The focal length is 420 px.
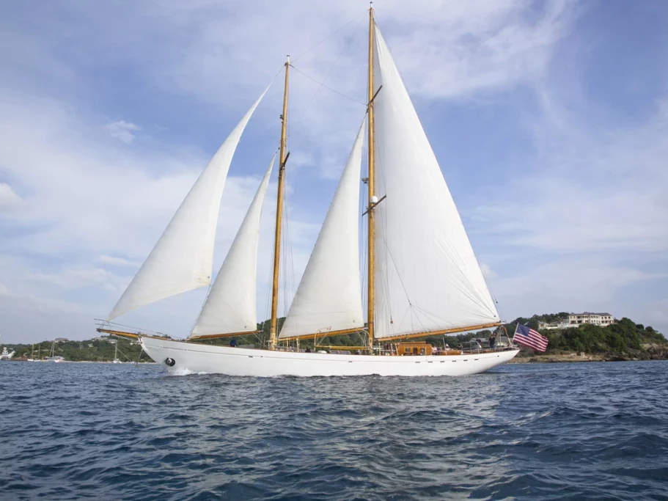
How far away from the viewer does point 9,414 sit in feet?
46.5

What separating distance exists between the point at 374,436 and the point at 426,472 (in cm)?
297

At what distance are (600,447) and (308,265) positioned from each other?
21.6 m

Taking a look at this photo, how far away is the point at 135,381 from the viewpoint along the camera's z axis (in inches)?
1089

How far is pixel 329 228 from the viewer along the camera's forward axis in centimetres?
2939

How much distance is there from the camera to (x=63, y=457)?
28.4 feet

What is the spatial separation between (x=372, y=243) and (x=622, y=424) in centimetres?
2251

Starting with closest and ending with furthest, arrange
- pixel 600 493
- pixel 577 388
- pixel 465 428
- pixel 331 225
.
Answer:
pixel 600 493 → pixel 465 428 → pixel 577 388 → pixel 331 225

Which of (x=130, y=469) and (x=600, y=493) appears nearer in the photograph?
(x=600, y=493)

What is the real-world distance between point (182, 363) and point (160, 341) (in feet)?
6.62

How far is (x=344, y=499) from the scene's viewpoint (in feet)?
20.2

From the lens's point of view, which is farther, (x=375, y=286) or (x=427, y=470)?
(x=375, y=286)

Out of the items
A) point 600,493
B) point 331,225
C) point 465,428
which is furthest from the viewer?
point 331,225

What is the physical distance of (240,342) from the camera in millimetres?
35986

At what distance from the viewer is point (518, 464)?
25.7 feet

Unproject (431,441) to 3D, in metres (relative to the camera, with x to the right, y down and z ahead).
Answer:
(2.20, 4.33, 9.54)

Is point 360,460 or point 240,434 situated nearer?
point 360,460

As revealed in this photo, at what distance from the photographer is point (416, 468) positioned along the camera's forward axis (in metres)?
7.60

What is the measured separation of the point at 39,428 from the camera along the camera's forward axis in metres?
11.7

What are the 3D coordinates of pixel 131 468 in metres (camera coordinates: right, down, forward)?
(-3.79, 4.08, 7.82)

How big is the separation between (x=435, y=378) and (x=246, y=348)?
12183 mm

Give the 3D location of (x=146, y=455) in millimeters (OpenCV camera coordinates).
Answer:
(-3933, 4287, 8759)

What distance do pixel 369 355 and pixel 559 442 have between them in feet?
64.1
